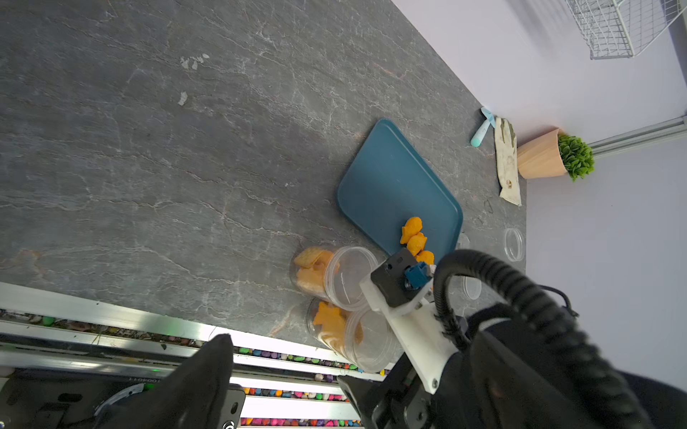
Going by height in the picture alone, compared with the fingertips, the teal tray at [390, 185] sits higher.
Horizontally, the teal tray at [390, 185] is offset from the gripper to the right.
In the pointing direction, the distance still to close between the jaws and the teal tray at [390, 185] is 37.4 centimetres.
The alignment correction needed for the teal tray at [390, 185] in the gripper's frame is 8.5 centimetres right and 8.0 centimetres down.
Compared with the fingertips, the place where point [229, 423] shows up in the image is lower.
